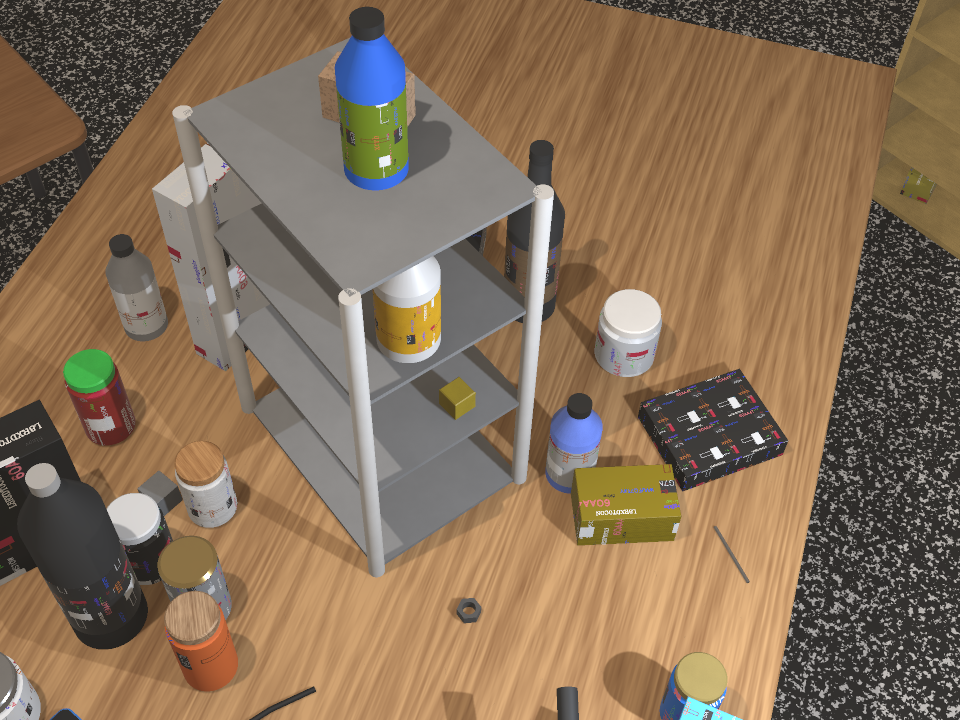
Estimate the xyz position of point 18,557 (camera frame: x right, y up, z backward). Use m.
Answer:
(-0.549, -0.235, -1.450)

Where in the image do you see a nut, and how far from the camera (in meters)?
(465, 616), 1.442 meters

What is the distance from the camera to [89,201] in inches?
73.26

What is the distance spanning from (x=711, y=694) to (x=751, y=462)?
385 millimetres

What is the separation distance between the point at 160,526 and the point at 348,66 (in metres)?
0.62

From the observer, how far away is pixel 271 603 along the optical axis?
146.2 cm

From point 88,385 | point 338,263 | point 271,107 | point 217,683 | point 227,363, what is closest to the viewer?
point 338,263

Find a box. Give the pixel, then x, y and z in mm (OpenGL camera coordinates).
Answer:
(625, 504), at (177, -176, -1483)

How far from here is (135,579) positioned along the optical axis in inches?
54.98

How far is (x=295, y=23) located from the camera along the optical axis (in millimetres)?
2133

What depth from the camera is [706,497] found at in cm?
156.4

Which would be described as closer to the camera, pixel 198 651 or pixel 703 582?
pixel 198 651

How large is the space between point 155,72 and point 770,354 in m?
2.00

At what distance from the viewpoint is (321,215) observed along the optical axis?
3.744ft

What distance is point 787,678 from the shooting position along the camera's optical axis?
84.80 inches

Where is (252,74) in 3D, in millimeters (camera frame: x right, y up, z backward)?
(-383, 480, -2048)

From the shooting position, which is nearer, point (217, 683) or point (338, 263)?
point (338, 263)

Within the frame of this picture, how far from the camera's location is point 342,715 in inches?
54.31

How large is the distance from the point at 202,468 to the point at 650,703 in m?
0.59
